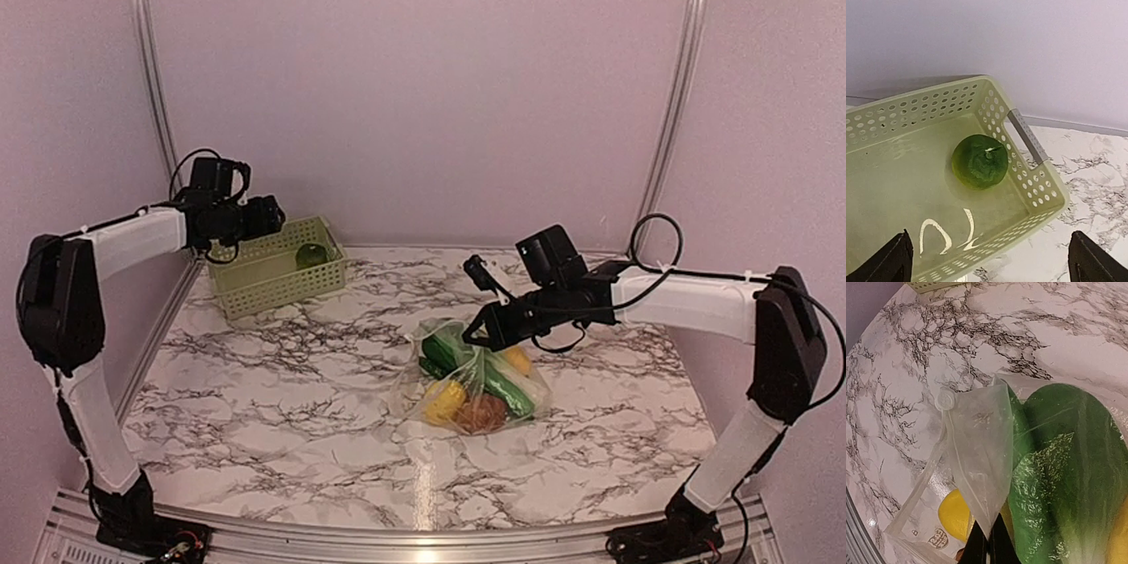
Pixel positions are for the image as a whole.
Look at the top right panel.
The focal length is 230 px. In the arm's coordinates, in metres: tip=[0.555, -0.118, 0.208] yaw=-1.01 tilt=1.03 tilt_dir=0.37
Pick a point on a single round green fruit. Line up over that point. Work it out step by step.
Single round green fruit: pixel (980, 161)
Where the gripper would land: (943, 252)
Offset right in the picture ≈ 0.033 m
Offset up in the picture ≈ 0.108 m
Picture right, in the arm's axes = (cos(yaw), sin(yaw)) = (cos(-1.01), sin(-1.01)) = (0.532, -0.847)
Picture up, in the arm's axes = (-sin(yaw), cos(yaw)) = (0.847, 0.532)
Move = offset right × picture right + offset up × picture up = 0.033 × (0.532, -0.847) + 0.108 × (0.847, 0.532) = (0.109, 0.030) m
Target = tip + move = (0.555, -0.118) + (0.109, 0.030) = (0.664, -0.088) m
Distance to move = √(0.109² + 0.030²) = 0.113 m
Lined up already (within 0.02 m)? 0.113 ≥ 0.02, so no
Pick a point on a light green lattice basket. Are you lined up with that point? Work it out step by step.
Light green lattice basket: pixel (1034, 184)
Where the gripper would land: (943, 252)
Offset right in the picture ≈ 0.112 m
Offset up in the picture ≈ 0.089 m
Picture right, in the arm's axes = (cos(yaw), sin(yaw)) = (cos(-1.01), sin(-1.01)) = (0.532, -0.847)
Picture up, in the arm's axes = (-sin(yaw), cos(yaw)) = (0.847, 0.532)
Move = offset right × picture right + offset up × picture up = 0.112 × (0.532, -0.847) + 0.089 × (0.847, 0.532) = (0.135, -0.048) m
Target = tip + move = (0.555, -0.118) + (0.135, -0.048) = (0.690, -0.166) m
Distance to move = √(0.135² + (-0.048)²) = 0.143 m
Lined up (within 0.02 m)? 0.143 ≥ 0.02, so no
